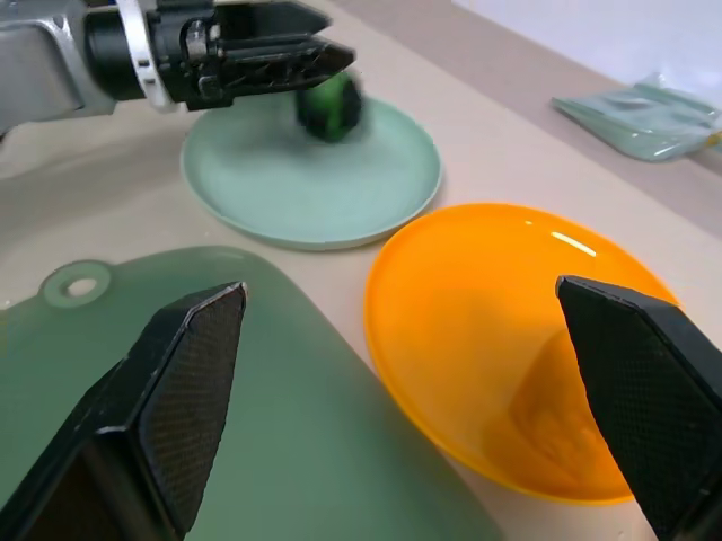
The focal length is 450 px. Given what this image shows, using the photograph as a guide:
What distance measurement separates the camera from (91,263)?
0.911 feet

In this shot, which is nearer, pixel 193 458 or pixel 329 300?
pixel 193 458

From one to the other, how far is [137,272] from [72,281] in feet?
0.120

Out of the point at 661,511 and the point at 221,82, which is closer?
the point at 661,511

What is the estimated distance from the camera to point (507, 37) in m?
0.612

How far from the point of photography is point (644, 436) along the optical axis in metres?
0.071

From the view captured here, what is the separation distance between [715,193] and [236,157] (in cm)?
42.4

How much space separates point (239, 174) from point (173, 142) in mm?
75

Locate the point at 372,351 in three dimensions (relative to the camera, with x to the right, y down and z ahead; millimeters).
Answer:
(9, 43, 239)

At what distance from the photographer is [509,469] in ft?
0.669

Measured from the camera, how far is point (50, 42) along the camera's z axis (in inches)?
9.23

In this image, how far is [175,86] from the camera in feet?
0.865

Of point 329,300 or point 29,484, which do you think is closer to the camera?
point 29,484

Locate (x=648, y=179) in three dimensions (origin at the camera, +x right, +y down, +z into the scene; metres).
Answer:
(0.269, -0.083, 0.403)

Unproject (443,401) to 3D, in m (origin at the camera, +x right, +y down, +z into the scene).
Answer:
(0.046, 0.069, 0.232)

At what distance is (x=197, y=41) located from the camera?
0.248m

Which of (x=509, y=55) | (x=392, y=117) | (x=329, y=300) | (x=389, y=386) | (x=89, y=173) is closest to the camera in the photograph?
(x=389, y=386)

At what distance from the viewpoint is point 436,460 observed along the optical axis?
8.50 inches

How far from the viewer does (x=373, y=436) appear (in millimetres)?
220

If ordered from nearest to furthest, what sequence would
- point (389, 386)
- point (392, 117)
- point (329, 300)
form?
point (389, 386), point (329, 300), point (392, 117)

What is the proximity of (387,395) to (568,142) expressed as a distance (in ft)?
1.100

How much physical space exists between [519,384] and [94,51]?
0.988 feet

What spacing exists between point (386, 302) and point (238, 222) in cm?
11.8
